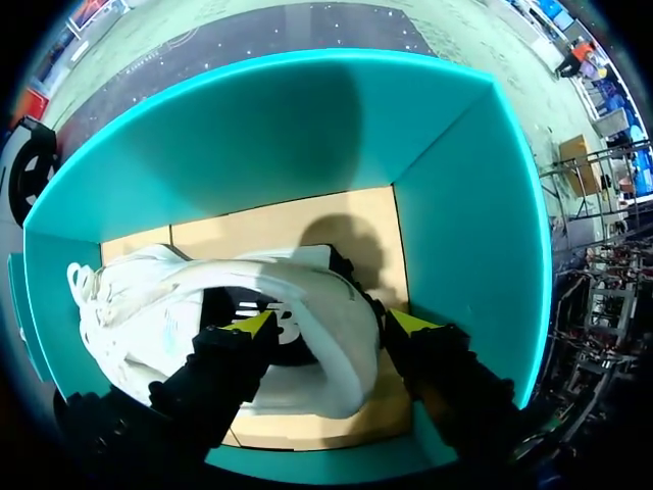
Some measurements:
camera to the spot at pixel (452,247) distance pls
Give it in cm. Just the number. 10.6
How far away from the viewer does the spot at pixel (344,201) sit (cm)? Just the number. 17.6
which one is more distant the spot at pixel (418,144) or the spot at pixel (406,290) spot at pixel (406,290)
